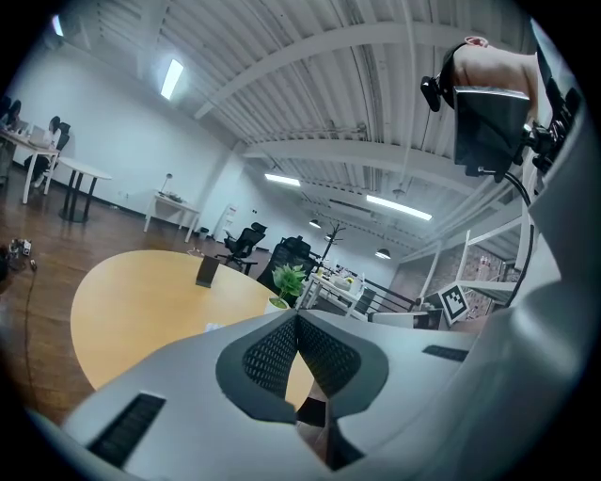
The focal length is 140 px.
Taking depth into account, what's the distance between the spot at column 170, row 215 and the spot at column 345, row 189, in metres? 4.842 m or so.
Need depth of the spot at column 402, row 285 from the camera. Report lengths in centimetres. Somewhere near 453.7 cm.
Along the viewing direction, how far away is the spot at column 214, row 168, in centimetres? Approximately 332.1 cm.
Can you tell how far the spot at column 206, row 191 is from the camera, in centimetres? 341.8 cm from the camera.
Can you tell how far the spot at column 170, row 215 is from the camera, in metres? The depth is 2.845 m.
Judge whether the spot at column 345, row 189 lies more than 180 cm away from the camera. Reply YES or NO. YES.
